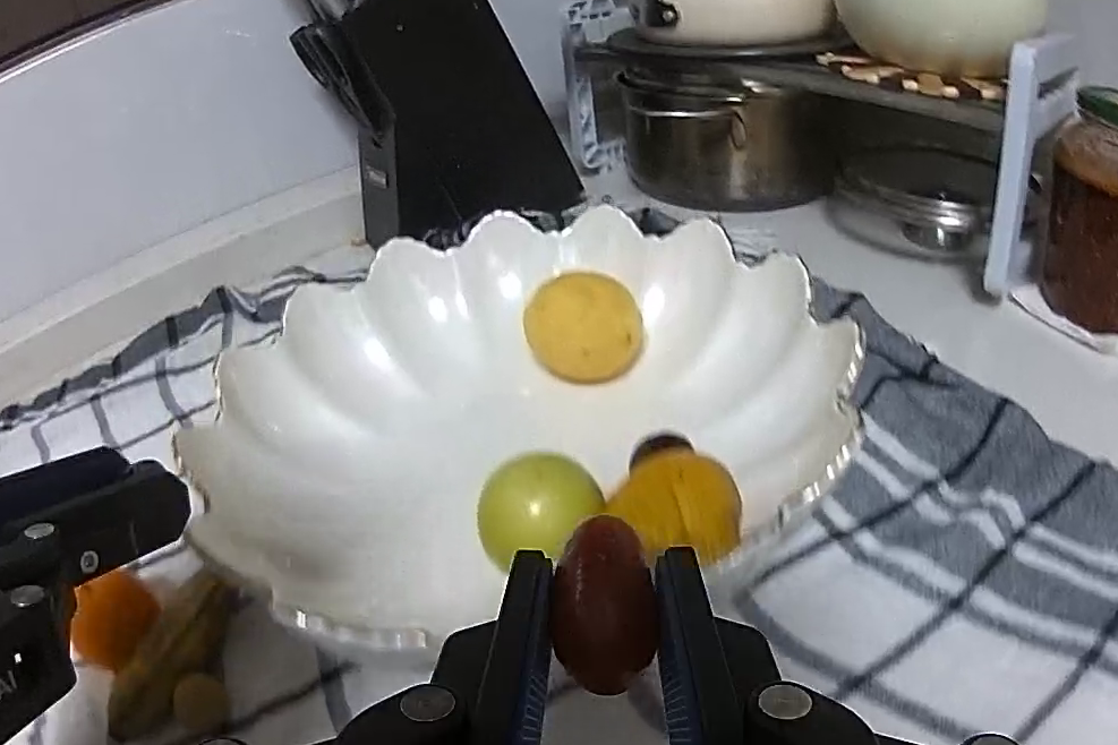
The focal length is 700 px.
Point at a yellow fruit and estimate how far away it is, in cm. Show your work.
Position in the image: (581, 319)
Edges: (523, 327), (642, 327)
Size in the image = 642 - 523 = 119 px
True size ~ 5.9 cm
Depth = focal length * true size / size in the image = 700 * 5.9 / 119 = 34.7 cm
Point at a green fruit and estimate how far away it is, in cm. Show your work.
Position in the image: (531, 504)
Edges: (489, 555), (575, 460)
Size in the image = sqrt((575 - 489)**2 + (555 - 460)**2) = 128 px
True size ~ 4.7 cm
Depth = focal length * true size / size in the image = 700 * 4.7 / 128 = 25.7 cm
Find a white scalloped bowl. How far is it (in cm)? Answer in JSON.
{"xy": [349, 453], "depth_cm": 32.7}
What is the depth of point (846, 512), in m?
0.281
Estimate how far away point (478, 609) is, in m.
0.251
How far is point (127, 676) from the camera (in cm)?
20.6
